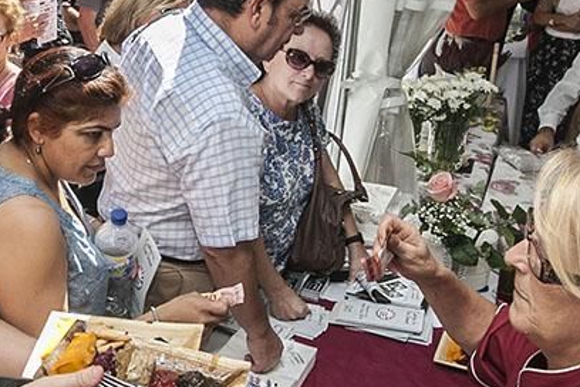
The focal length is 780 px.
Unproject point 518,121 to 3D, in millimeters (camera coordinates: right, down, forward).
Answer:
(1888, -617, 6880)

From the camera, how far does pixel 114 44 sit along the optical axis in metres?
4.11

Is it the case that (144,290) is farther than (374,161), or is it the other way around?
(374,161)

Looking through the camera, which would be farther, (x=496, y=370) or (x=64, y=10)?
(x=64, y=10)

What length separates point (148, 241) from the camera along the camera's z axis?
2639 millimetres

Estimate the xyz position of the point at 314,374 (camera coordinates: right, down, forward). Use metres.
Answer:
(0.07, 0.57, 2.53)

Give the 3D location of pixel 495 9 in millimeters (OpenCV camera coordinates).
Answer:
(1629, -1498, 6530)

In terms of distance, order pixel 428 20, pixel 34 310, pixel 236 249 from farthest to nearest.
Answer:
pixel 428 20, pixel 236 249, pixel 34 310

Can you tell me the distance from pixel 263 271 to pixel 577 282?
1.31 metres

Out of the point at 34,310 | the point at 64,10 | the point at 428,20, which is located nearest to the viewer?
the point at 34,310

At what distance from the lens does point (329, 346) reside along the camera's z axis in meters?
2.68

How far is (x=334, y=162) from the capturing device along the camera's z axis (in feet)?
12.9

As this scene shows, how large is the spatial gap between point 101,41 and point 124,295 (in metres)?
2.14

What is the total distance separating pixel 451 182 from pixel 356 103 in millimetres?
1247

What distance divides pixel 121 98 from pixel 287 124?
0.83 m

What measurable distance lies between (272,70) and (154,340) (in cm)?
144

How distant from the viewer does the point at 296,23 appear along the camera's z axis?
275cm

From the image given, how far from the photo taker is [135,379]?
5.54 feet

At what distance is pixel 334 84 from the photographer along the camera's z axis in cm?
424

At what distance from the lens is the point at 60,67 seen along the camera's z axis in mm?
2177

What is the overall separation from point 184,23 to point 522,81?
15.8ft

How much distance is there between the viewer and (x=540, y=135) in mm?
4775

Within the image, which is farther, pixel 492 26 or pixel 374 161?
pixel 492 26
